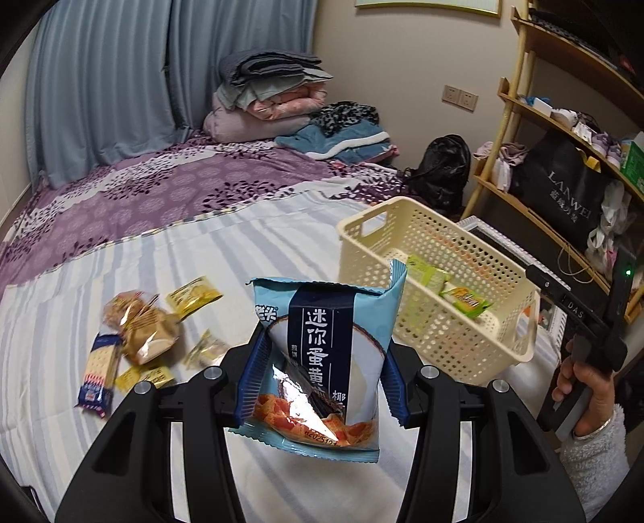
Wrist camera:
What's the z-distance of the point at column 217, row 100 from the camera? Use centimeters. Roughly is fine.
Roughly 113 centimeters.
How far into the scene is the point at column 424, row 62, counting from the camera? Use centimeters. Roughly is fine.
Roughly 83 centimeters.
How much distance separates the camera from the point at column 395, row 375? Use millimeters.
Roughly 77 millimeters.
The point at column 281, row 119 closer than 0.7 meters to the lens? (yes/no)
No.
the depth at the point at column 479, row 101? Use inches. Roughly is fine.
Roughly 29 inches.
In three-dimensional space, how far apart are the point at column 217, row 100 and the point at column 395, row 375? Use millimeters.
Roughly 1571 millimeters.
